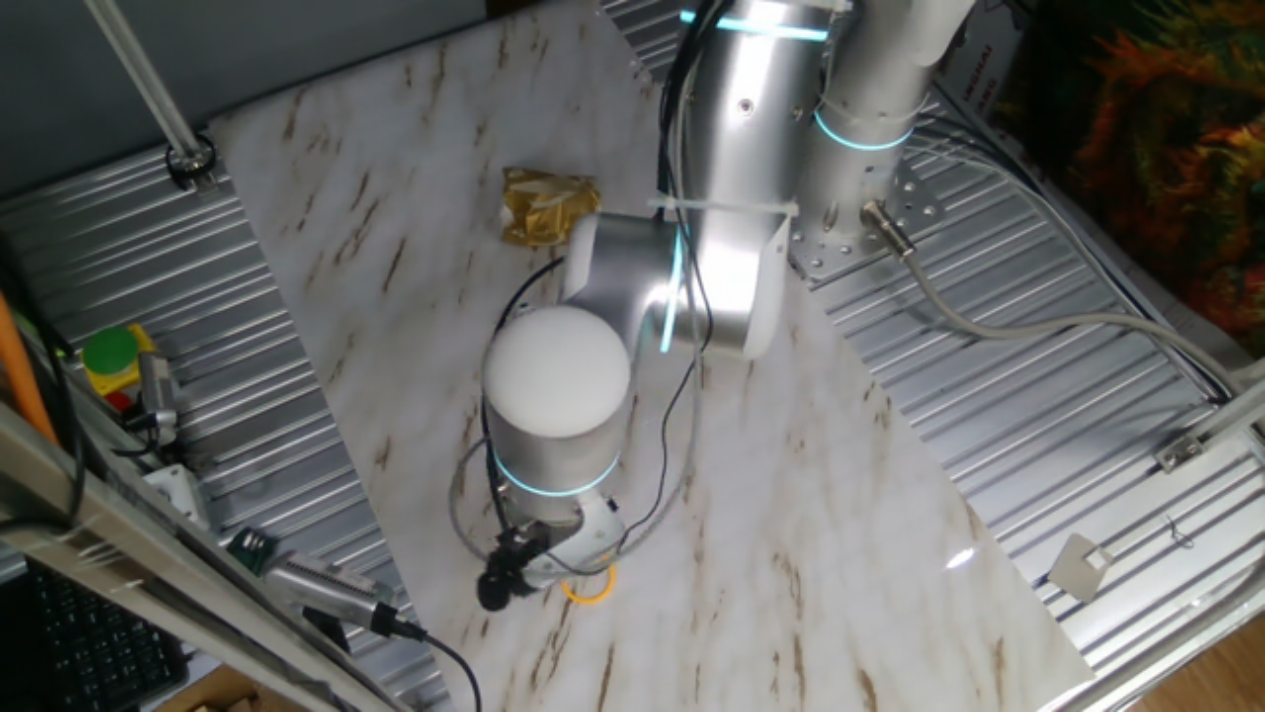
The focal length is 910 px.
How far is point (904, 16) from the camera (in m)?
0.905
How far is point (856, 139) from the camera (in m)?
1.077
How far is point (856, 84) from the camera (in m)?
1.012
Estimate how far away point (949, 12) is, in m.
0.912
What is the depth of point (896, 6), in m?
0.903
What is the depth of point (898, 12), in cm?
90.7
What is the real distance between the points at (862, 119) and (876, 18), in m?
0.134
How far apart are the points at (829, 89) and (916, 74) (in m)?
0.102
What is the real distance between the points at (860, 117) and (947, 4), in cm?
17.5
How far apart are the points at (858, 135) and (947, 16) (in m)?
0.182
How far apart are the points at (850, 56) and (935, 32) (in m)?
0.098
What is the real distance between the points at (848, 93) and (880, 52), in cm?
7.0
